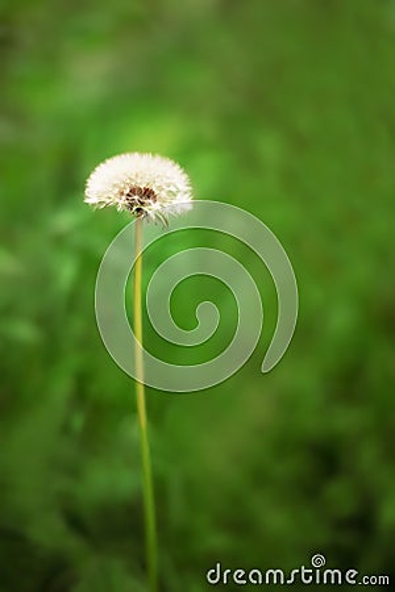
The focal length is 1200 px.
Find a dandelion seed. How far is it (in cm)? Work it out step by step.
Position in the image: (140, 186)
Edge pixels: (87, 180), (191, 192)
Apparent size = sqrt((191 - 87)^2 + (192 - 180)^2) = 105 px
Real size ≈ 4.4 cm
Depth = focal length * real size / apparent size = 1200 * 4.4 / 105 = 50.3 cm
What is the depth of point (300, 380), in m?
0.632
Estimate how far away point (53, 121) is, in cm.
70.7
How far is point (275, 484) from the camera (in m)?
0.610
